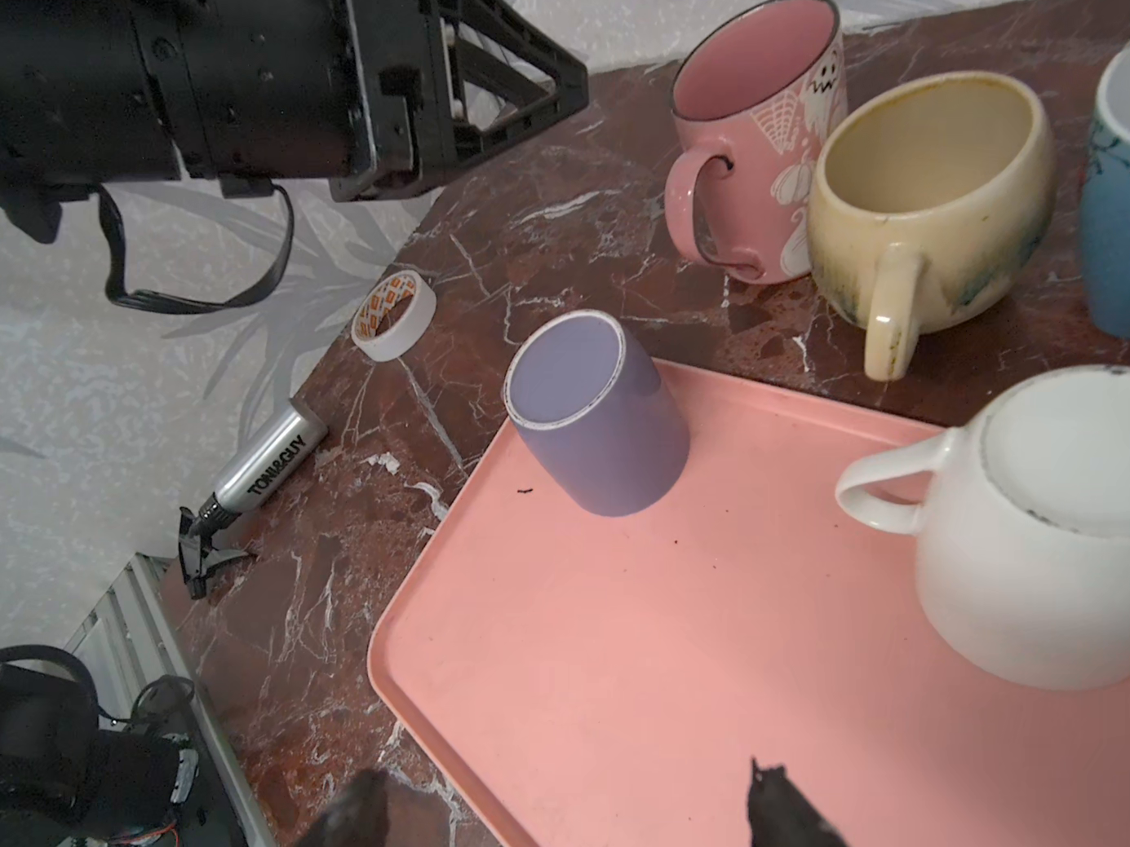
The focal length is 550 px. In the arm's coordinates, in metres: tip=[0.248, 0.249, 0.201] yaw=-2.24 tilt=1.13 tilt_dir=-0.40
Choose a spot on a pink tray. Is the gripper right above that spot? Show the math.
Pink tray: at (600, 658)
Going straight down, the gripper lands at: (772, 840)
Gap right in the picture ≈ -0.076 m
Gap up in the picture ≈ 0.083 m
Picture right, in the arm's axes = (cos(yaw), sin(yaw)) = (cos(-2.24), sin(-2.24)) = (-0.620, -0.784)
Picture up, in the arm's axes = (-sin(yaw), cos(yaw)) = (0.784, -0.620)
Move = gap right × picture right + gap up × picture up = -0.076 × (-0.620, -0.784) + 0.083 × (0.784, -0.620) = (0.112, 0.008) m
New position = tip + move = (0.248, 0.249) + (0.112, 0.008) = (0.360, 0.257) m
Length of the move = √(0.112² + 0.008²) = 0.112 m
Lined up (within 0.02 m)? 0.112 ≥ 0.02, so no
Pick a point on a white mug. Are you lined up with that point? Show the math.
White mug: at (1079, 522)
Going straight down, the gripper lands at: (772, 840)
Gap right in the picture ≈ 0.112 m
Gap up in the picture ≈ 0.060 m
Picture right, in the arm's axes = (cos(yaw), sin(yaw)) = (cos(-2.24), sin(-2.24)) = (-0.620, -0.784)
Picture up, in the arm's axes = (-sin(yaw), cos(yaw)) = (0.784, -0.620)
Move = gap right × picture right + gap up × picture up = 0.112 × (-0.620, -0.784) + 0.060 × (0.784, -0.620) = (-0.022, -0.125) m
New position = tip + move = (0.248, 0.249) + (-0.022, -0.125) = (0.226, 0.124) m
Length of the move = √((-0.022)² + (-0.125)²) = 0.127 m
Lined up (within 0.02 m)? 0.127 ≥ 0.02, so no
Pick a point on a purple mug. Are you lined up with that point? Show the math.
Purple mug: at (589, 400)
Going straight down, the gripper lands at: (772, 840)
Gap right in the picture ≈ -0.039 m
Gap up in the picture ≈ 0.185 m
Picture right, in the arm's axes = (cos(yaw), sin(yaw)) = (cos(-2.24), sin(-2.24)) = (-0.620, -0.784)
Picture up, in the arm's axes = (-sin(yaw), cos(yaw)) = (0.784, -0.620)
Move = gap right × picture right + gap up × picture up = -0.039 × (-0.620, -0.784) + 0.185 × (0.784, -0.620) = (0.169, -0.084) m
New position = tip + move = (0.248, 0.249) + (0.169, -0.084) = (0.417, 0.165) m
Length of the move = √(0.169² + (-0.084)²) = 0.189 m
Lined up (within 0.02 m)? 0.189 ≥ 0.02, so no
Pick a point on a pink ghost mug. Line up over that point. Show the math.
Pink ghost mug: at (763, 108)
Going straight down, the gripper lands at: (772, 840)
Gap right in the picture ≈ 0.079 m
Gap up in the picture ≈ 0.278 m
Picture right, in the arm's axes = (cos(yaw), sin(yaw)) = (cos(-2.24), sin(-2.24)) = (-0.620, -0.784)
Picture up, in the arm's axes = (-sin(yaw), cos(yaw)) = (0.784, -0.620)
Move = gap right × picture right + gap up × picture up = 0.079 × (-0.620, -0.784) + 0.278 × (0.784, -0.620) = (0.169, -0.234) m
New position = tip + move = (0.248, 0.249) + (0.169, -0.234) = (0.417, 0.015) m
Length of the move = √(0.169² + (-0.234)²) = 0.289 m
Already lined up (within 0.02 m)? 0.289 ≥ 0.02, so no
